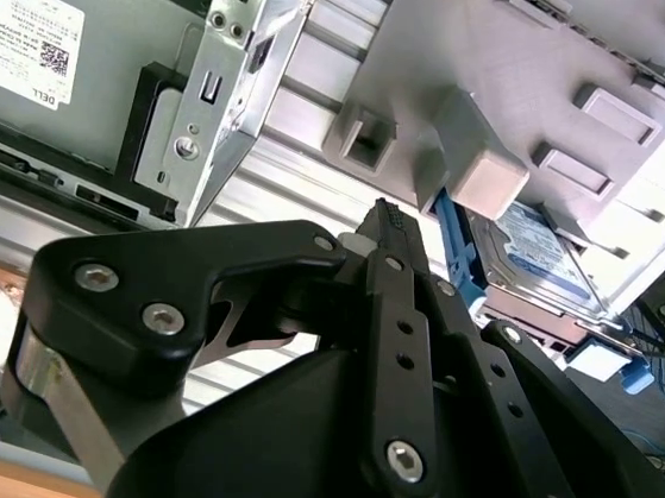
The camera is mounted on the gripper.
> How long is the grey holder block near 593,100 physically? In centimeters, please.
About 6.3 centimetres
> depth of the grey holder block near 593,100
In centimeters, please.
About 31.3 centimetres
